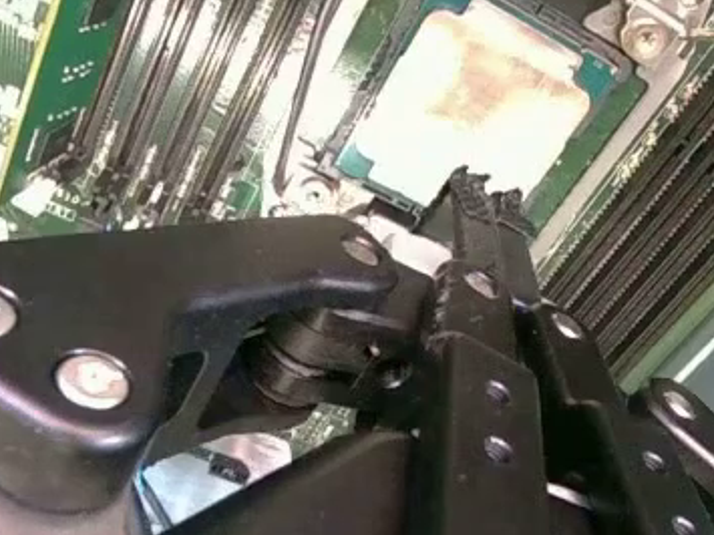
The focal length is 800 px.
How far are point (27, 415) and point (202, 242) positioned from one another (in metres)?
0.038

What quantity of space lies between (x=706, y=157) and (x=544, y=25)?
0.173 feet

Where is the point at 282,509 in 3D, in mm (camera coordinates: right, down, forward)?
(-6, 21, 71)

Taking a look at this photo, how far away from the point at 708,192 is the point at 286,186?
0.105 meters

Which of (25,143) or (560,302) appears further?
(560,302)

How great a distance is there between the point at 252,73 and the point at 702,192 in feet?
0.368

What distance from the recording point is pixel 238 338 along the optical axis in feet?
0.326

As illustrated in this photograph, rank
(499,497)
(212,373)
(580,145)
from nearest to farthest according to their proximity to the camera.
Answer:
(499,497), (212,373), (580,145)

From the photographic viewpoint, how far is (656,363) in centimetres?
22.4

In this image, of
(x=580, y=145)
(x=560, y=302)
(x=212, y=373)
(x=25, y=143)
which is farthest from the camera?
(x=560, y=302)

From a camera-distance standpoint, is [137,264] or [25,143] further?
[25,143]

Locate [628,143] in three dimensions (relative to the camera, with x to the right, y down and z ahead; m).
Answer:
(0.065, -0.030, 0.188)

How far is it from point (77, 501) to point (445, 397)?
0.125 feet

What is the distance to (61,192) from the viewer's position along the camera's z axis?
0.677 ft

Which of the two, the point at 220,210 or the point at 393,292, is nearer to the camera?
the point at 393,292

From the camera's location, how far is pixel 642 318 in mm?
216

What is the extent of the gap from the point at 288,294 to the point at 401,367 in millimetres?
21

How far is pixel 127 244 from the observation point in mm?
91

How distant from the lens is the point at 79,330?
7.6 cm

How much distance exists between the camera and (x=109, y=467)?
68mm

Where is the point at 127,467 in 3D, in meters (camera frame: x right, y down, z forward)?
(-0.020, 0.017, 0.070)

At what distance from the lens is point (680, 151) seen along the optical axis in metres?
0.184

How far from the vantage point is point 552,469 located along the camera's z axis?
103 millimetres
